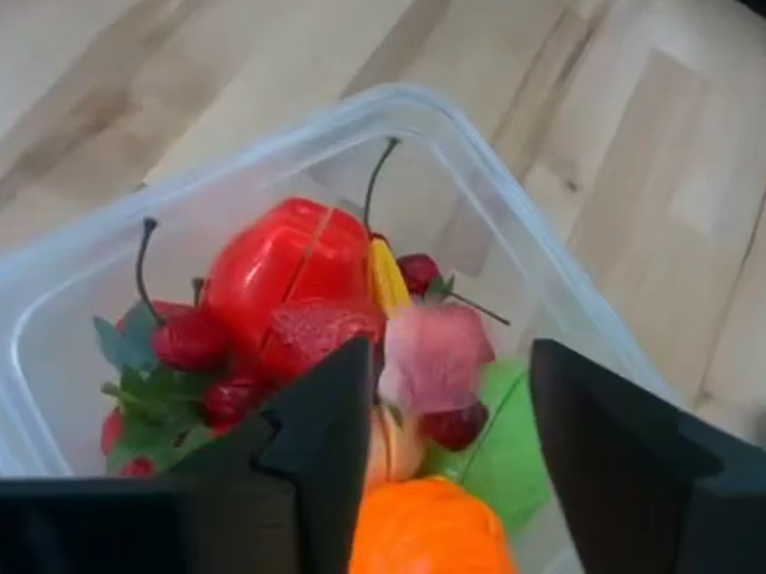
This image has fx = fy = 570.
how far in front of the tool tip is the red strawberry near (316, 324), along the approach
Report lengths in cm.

6.0 centimeters

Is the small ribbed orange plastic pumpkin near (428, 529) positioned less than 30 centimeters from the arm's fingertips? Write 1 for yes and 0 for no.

1

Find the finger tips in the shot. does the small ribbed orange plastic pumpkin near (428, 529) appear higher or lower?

lower

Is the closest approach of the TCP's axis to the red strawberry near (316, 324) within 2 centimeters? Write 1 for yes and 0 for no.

0

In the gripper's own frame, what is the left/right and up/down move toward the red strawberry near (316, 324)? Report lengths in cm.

left 3.6 centimeters and down 2.2 centimeters

